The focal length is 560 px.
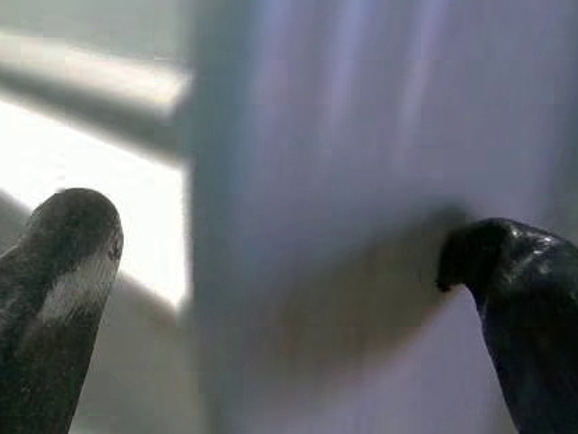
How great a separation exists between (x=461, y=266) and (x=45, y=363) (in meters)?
0.07

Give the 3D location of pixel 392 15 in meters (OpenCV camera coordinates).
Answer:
(0.015, -0.030, 0.083)

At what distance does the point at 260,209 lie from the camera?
0.09 metres

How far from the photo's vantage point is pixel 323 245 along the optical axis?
0.09 m

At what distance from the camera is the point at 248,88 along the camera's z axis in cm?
8.1

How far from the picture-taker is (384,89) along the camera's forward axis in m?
0.09

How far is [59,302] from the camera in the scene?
0.238 feet

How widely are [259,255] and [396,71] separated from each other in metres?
0.04

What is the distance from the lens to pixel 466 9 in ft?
0.29

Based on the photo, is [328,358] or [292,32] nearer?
[292,32]

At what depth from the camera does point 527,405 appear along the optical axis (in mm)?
82

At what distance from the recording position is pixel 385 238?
9.8 centimetres

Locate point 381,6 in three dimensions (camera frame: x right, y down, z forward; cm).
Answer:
(1.3, -3.1, 8.2)

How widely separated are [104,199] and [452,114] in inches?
2.33

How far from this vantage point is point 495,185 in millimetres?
107

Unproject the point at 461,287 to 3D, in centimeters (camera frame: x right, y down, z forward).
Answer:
(3.0, 1.2, 10.0)

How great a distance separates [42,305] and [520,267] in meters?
0.07

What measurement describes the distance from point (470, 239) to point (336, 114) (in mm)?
31

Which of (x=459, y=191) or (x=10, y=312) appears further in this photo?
(x=459, y=191)

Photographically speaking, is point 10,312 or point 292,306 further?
point 292,306
